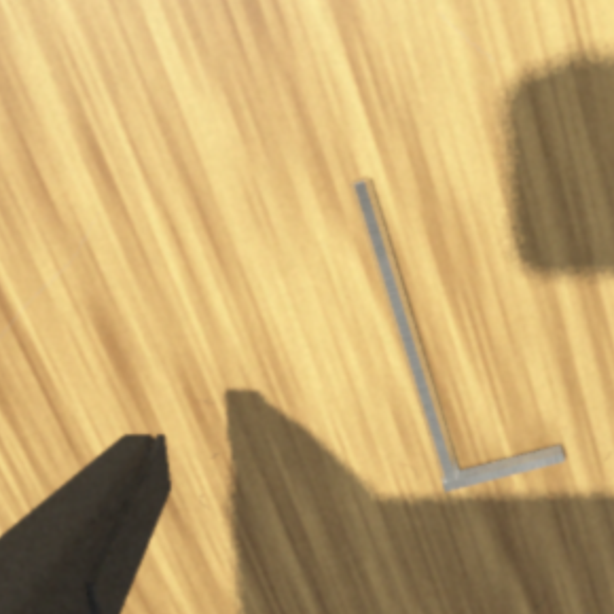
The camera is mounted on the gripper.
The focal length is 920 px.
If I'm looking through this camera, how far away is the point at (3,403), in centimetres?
roughly 18.8 centimetres
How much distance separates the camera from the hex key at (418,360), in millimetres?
roughly 175 millimetres
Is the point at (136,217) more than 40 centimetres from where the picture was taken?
nope
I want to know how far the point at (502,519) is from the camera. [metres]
roughly 0.191 metres
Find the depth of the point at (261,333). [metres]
roughly 0.178 metres
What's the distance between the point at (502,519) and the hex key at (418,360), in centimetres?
roughly 4.3 centimetres
